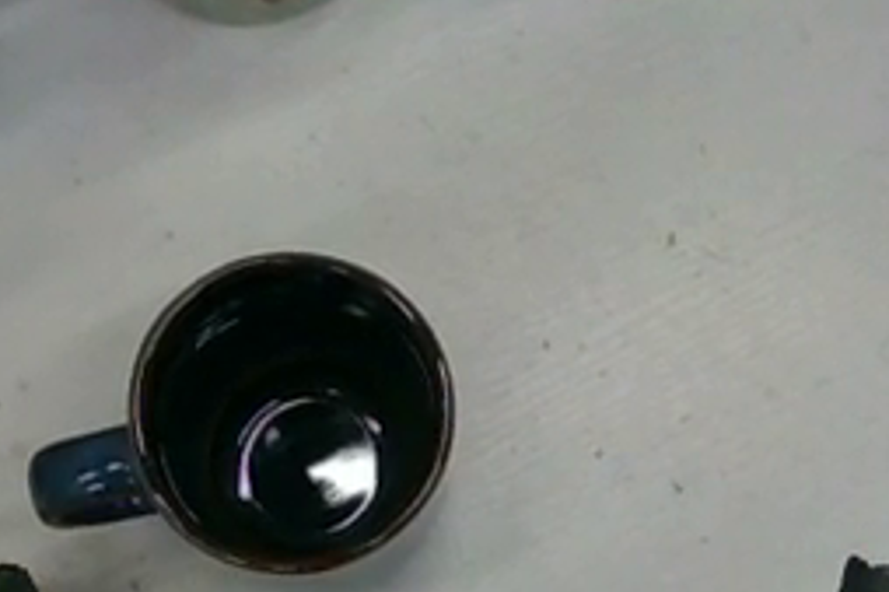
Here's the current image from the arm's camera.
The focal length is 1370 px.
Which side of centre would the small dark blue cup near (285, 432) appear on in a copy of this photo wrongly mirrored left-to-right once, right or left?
right

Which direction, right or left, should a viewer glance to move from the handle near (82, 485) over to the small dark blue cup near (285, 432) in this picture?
right

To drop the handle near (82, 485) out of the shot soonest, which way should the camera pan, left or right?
right

